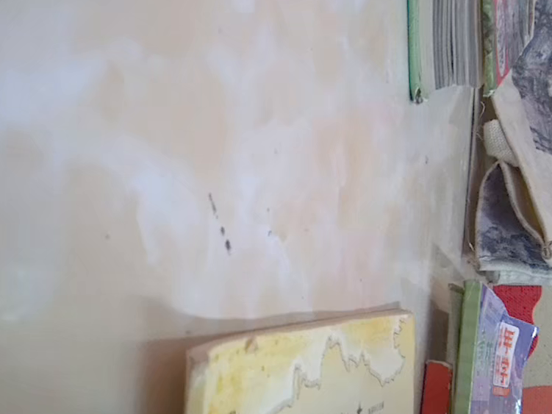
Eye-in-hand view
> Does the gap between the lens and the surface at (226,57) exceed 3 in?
yes
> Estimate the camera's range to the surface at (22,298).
approximately 2.5 in
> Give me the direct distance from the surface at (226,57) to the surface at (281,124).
approximately 1.1 in
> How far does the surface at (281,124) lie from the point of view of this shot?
approximately 5.3 in
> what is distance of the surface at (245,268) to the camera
approximately 4.7 in
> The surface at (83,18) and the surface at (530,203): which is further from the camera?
the surface at (530,203)
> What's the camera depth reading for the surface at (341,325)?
approximately 5.9 in
